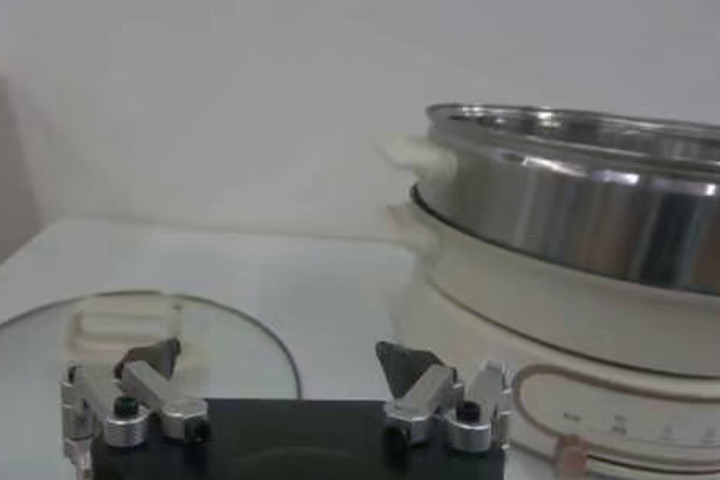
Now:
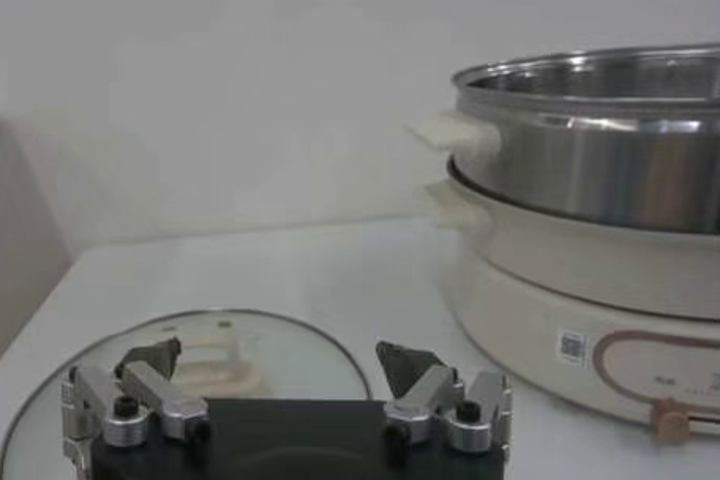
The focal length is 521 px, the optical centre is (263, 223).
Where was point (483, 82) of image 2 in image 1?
[456, 118]
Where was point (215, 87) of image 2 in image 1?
[211, 82]
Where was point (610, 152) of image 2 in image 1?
[557, 193]
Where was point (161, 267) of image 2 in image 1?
[128, 246]
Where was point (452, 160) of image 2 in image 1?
[415, 187]
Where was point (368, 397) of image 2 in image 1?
[299, 394]
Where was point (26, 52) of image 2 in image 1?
[33, 16]
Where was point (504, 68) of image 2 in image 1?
[477, 110]
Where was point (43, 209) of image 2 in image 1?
[23, 171]
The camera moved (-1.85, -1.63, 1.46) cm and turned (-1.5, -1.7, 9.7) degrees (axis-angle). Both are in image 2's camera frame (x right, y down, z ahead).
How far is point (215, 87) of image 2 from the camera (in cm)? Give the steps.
Same point in image 1: (211, 82)
Lens distortion: small
Corrected for the turn = (211, 82) rotated by (1.5, 1.7, -9.7) degrees = (202, 77)
Disparity in x = 202 - 215 = -13 px
Pixels from centre = 202 - 263 = -61 px
Depth = (focal length * move right - pixels from centre * move ahead) / disparity = (521 * (-1.85) - (-61) * 1.46) / (-13) = (-963.85 - (-89.06)) / (-13) = -874.79 / (-13) = 67.3 cm
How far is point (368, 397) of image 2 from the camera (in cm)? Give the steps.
Same point in image 1: (299, 394)
Lens distortion: small
Corrected for the turn = (299, 394) rotated by (1.5, 1.7, -9.7) degrees = (341, 370)
Disparity in x = 341 - 368 = -27 px
Pixels from centre = 341 - 263 = 78 px
Depth = (focal length * move right - pixels from centre * move ahead) / disparity = (521 * (-1.85) - 78 * 1.46) / (-27) = (-963.85 - 113.88) / (-27) = -1077.73 / (-27) = 39.9 cm
